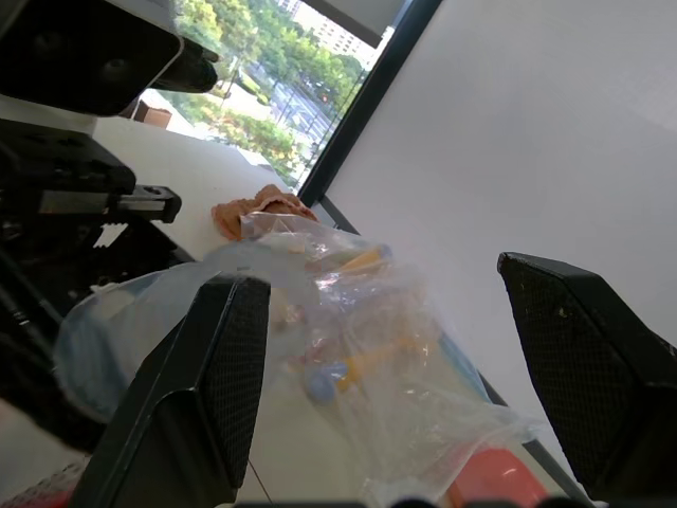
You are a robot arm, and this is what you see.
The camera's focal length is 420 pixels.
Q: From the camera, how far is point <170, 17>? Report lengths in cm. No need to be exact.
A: 12 centimeters.
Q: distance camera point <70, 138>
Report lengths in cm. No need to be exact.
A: 13 centimeters.
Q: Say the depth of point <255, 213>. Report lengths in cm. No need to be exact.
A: 53 centimeters.
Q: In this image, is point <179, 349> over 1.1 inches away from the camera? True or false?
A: True.
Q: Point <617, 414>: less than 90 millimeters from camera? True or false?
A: True.
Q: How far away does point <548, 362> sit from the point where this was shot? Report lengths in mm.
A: 80 millimeters.
